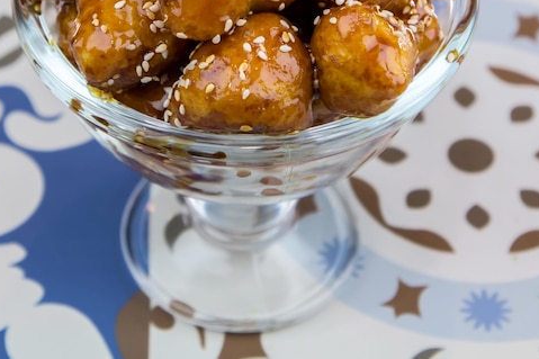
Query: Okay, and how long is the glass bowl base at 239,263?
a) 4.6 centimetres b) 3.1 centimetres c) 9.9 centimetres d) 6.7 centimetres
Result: d
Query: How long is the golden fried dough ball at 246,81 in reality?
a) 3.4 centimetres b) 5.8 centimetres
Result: a
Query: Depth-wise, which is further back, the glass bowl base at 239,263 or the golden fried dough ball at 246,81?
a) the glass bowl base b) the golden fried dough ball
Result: a
